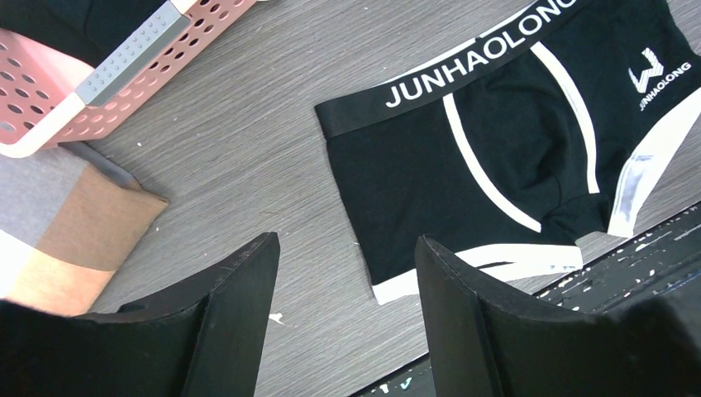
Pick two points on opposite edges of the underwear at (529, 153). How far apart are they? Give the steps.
Physical size ≈ 22.6 cm
Opposite edges: (488, 32), (569, 270)
Size in pixels = √((569 − 488)² + (270 − 32)²) = 251 px
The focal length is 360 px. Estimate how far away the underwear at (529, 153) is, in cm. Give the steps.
Depth = focal length × physical size / size in pixels = 360 × 22.6 / 251 = 32.4 cm
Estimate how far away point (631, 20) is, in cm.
32.4
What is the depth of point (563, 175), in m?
0.316
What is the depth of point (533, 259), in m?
0.322
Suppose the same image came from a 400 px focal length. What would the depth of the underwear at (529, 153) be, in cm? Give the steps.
Depth = focal length × physical size / size in pixels = 400 × 22.6 / 251 = 36.0 cm
